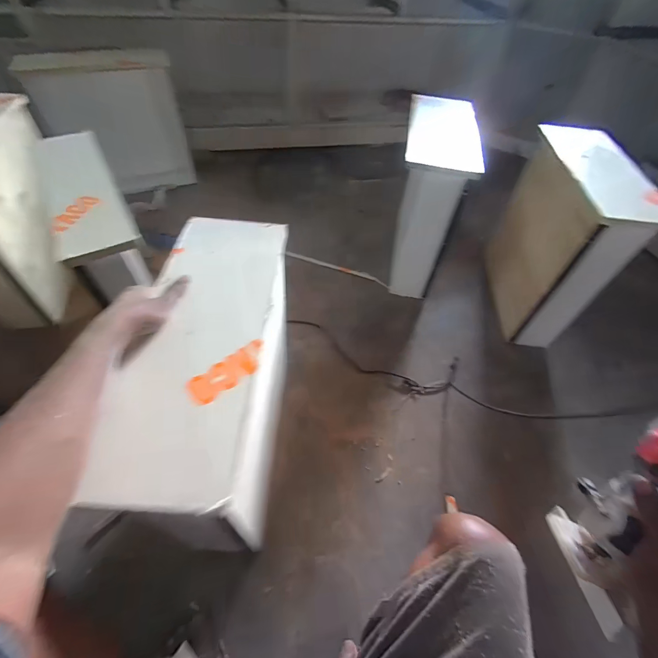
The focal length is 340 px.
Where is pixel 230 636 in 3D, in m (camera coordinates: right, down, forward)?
(-0.183, 0.567, 0.625)

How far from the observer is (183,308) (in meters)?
0.48

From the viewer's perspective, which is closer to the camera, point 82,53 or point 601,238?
point 601,238

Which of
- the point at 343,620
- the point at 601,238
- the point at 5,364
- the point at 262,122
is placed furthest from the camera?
the point at 262,122

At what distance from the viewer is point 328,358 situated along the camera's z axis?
1015 mm

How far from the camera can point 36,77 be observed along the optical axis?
121.7cm

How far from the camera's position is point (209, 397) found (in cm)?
40.6

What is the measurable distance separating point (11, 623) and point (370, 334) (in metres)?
0.97

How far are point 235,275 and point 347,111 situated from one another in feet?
7.21

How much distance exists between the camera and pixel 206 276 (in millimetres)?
519

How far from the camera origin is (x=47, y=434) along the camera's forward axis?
0.28m

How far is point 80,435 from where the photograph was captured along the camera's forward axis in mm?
314

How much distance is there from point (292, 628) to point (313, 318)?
742 mm

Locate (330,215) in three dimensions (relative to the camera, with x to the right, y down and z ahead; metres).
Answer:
(0.007, -0.414, 1.223)

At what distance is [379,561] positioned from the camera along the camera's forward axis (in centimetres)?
70.4

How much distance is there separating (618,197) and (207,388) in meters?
1.15

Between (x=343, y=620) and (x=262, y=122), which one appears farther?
(x=262, y=122)

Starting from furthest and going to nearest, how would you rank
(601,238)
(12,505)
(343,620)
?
(601,238)
(343,620)
(12,505)

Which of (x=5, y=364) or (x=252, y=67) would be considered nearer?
(x=5, y=364)

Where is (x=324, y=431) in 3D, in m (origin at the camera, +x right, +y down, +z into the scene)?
(-0.012, 0.264, 0.866)

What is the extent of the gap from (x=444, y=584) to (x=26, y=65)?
1.87 metres

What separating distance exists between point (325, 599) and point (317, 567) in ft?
0.18

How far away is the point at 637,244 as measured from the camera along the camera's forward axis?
0.75 metres
